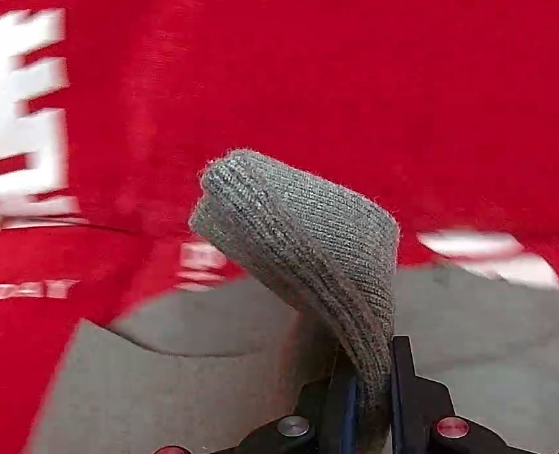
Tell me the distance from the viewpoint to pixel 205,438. 23.5 centimeters
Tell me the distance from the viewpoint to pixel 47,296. 37.7 centimeters
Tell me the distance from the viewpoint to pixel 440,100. 27.5 centimeters
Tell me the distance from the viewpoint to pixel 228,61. 30.6 centimeters
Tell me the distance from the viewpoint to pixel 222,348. 29.2 centimeters
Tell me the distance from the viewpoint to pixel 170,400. 26.0 centimeters
